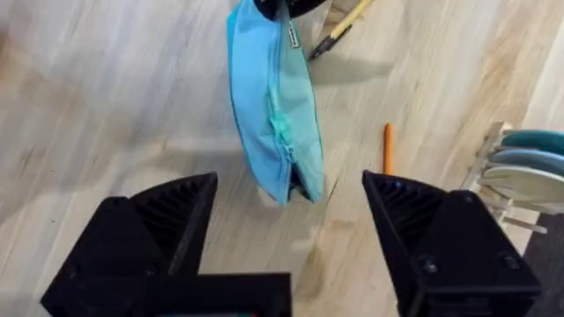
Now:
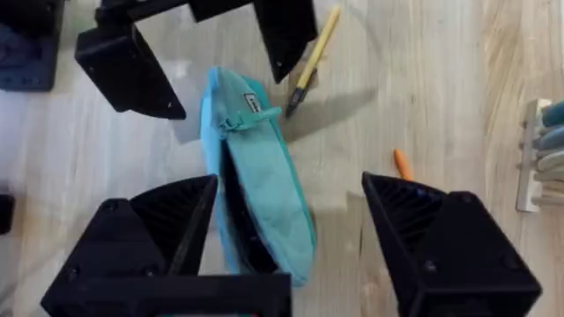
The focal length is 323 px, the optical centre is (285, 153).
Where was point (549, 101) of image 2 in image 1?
[510, 126]
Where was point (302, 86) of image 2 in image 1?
[335, 37]
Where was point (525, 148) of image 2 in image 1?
[479, 156]
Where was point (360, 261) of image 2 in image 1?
[327, 205]
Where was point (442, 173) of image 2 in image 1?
[415, 155]
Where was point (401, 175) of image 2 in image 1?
[384, 146]
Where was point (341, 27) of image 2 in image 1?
out of view
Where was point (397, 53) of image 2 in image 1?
[421, 40]
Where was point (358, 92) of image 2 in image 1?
[377, 62]
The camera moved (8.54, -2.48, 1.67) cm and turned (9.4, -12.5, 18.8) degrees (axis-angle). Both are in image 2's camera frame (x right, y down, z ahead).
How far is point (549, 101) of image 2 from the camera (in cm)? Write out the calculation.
Match in image 1: (510, 126)
Lens distortion: small
Corrected for the turn = (510, 126) rotated by (-9.4, 12.5, -18.8) degrees = (610, 82)
Shift in x = 610 − 549 = 61 px
Pixels from centre = 610 − 285 = 325 px
Depth = (focal length × move right − pixels from centre × move ahead) ÷ shift = (323 × 8.54 − 325 × 1.67) ÷ 61 = (2758.42 − 542.75) ÷ 61 = 2215.67 ÷ 61 = 36.3 cm
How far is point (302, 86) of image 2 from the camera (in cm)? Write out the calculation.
Match in image 1: (335, 37)
Lens distortion: small
Corrected for the turn = (335, 37) rotated by (-9.4, 12.5, -18.8) degrees = (373, 68)
Shift in x = 373 − 302 = 71 px
Pixels from centre = 373 − 285 = 88 px
Depth = (focal length × move right − pixels from centre × move ahead) ÷ shift = (323 × 8.54 − 88 × 1.67) ÷ 71 = (2758.42 − 146.96) ÷ 71 = 2611.46 ÷ 71 = 36.8 cm
